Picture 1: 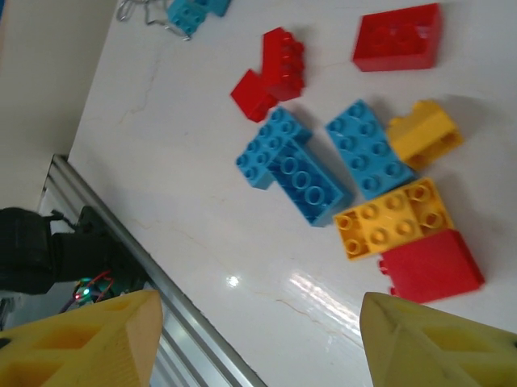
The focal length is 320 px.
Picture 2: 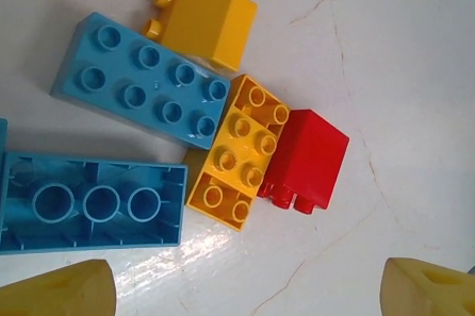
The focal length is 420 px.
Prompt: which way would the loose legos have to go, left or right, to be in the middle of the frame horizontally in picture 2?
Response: Right.

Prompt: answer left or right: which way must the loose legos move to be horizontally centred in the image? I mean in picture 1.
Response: Left.

